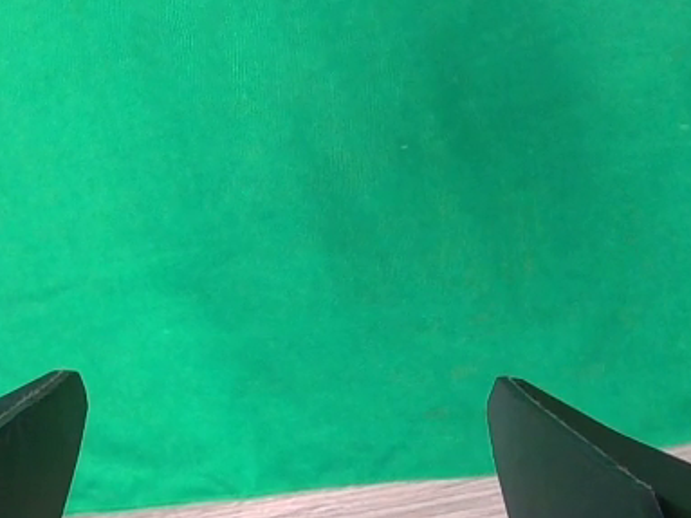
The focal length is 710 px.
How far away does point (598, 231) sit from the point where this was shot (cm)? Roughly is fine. Roughly 22 cm.
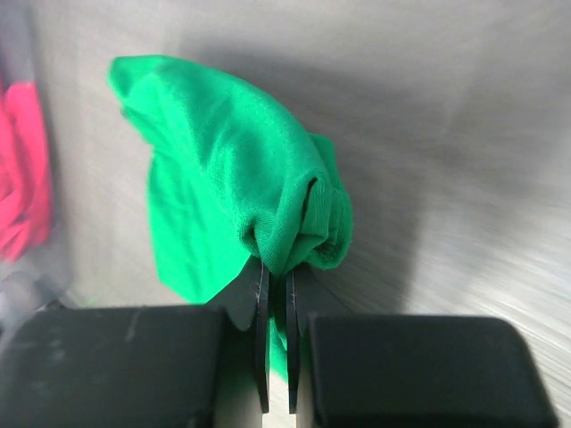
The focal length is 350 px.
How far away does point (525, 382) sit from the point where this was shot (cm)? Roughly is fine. Roughly 3 cm.
